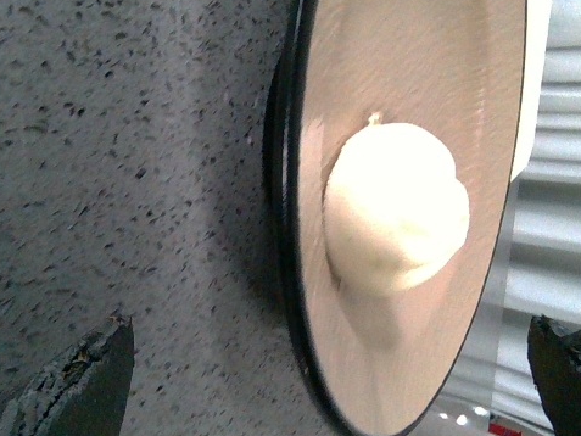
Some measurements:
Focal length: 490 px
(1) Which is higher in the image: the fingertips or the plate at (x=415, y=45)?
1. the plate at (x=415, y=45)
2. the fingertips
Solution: 1
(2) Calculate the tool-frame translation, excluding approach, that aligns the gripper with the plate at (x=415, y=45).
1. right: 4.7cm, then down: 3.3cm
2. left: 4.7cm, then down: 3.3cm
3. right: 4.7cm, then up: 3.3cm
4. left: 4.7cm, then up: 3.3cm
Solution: 3
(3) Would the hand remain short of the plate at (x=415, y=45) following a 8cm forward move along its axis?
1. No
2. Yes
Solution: 2
